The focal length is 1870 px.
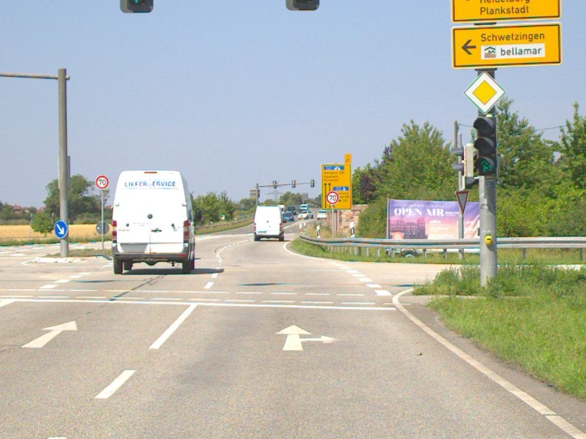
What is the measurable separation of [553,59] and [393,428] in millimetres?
22392

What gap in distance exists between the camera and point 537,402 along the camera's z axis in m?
15.9

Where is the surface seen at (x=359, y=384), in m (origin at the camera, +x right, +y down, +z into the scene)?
(0.63, 1.56, 17.74)

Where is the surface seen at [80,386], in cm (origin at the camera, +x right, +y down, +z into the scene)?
(-195, 153, 1724)

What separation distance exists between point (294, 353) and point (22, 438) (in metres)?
8.61

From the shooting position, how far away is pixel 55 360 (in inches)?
789

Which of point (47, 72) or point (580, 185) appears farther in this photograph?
point (580, 185)

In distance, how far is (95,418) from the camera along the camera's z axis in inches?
570

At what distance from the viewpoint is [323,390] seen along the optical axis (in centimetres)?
1705

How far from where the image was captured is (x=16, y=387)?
17.1 m

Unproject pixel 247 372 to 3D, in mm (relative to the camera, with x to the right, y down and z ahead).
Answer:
(-468, 1550, 18997)

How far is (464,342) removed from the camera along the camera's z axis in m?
23.8

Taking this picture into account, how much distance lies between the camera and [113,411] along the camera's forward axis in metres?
15.0

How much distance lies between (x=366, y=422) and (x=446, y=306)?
679 inches

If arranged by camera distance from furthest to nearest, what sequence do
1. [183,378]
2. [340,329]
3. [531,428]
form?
[340,329]
[183,378]
[531,428]

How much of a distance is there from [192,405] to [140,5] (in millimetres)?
22088

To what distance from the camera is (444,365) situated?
20.0 m

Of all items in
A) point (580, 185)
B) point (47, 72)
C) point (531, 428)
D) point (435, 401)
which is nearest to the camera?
point (531, 428)

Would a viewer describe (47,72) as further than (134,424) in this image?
Yes

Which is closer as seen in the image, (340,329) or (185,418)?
(185,418)

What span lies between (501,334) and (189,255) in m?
23.3

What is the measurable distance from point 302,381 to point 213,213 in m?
32.5

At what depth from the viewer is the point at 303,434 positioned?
13.4 metres
